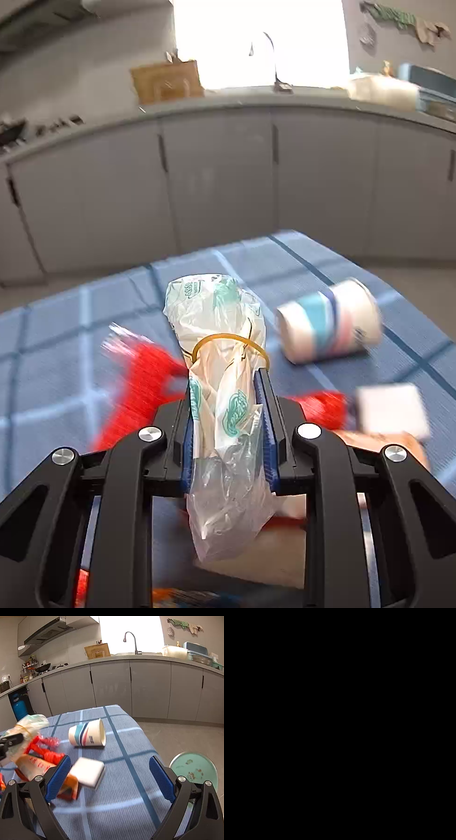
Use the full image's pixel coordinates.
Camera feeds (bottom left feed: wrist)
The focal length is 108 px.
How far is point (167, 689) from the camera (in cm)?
95.5
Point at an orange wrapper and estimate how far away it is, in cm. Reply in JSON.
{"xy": [69, 787], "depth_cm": 15.7}
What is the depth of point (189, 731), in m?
1.007
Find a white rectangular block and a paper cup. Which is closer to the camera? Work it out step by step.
White rectangular block: at (88, 774), depth ≈ 17.8 cm
Paper cup: at (87, 735), depth ≈ 24.9 cm
Depths: 17.8 < 24.9
Answer: white rectangular block
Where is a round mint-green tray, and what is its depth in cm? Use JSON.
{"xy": [194, 770], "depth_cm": 32.2}
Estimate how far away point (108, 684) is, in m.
1.105
